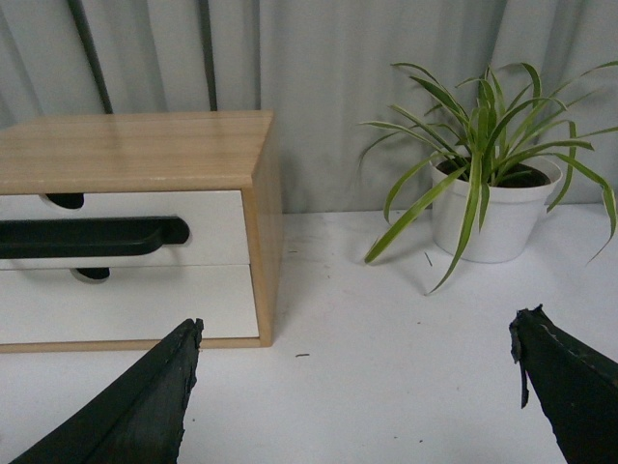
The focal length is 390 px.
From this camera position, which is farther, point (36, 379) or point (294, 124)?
point (294, 124)

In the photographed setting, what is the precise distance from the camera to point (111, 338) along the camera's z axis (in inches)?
16.89

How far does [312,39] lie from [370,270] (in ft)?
1.127

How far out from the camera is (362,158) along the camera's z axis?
2.144ft

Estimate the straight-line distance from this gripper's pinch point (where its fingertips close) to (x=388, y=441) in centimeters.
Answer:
29.8

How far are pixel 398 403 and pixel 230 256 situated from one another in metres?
0.218

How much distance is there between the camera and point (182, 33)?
527mm

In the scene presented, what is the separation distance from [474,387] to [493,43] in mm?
478

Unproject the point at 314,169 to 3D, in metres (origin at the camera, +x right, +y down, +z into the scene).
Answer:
(0.008, -0.116, 0.669)

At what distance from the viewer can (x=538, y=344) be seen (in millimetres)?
90

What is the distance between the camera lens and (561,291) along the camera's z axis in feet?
1.683

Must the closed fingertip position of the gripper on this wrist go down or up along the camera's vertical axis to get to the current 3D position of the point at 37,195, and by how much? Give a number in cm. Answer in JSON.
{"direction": "up", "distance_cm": 5.9}

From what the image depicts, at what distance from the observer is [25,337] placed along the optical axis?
1.398ft

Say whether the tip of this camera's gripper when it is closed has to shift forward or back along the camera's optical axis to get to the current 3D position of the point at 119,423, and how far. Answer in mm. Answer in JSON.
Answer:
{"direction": "back", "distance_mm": 34}

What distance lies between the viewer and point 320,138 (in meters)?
0.635

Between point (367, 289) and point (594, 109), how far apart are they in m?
0.454

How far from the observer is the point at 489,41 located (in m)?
0.564

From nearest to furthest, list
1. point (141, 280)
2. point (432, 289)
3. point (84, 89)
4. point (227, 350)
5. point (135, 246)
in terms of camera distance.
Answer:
1. point (135, 246)
2. point (141, 280)
3. point (227, 350)
4. point (432, 289)
5. point (84, 89)

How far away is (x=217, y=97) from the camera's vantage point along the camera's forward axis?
584 millimetres

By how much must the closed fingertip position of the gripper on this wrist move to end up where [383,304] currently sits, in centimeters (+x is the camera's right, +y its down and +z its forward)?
(8.9, 6.5, 40.1)

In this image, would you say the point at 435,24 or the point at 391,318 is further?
the point at 435,24

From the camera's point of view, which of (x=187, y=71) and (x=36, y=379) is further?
(x=187, y=71)

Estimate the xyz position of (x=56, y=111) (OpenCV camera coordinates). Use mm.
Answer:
(-391, -193, 589)

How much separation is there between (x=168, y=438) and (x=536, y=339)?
0.087 m

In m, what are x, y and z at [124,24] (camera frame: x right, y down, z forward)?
(-0.256, -0.293, 0.527)

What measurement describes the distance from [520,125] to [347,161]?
26.5cm

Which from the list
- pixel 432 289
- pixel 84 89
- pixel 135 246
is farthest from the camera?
pixel 84 89
